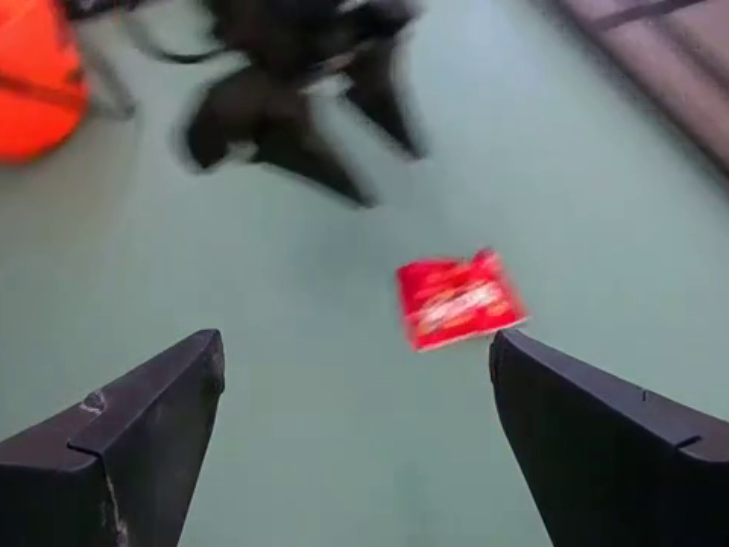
| range to the red candy @ (460, 301) from gripper tips | 28.5 centimetres |
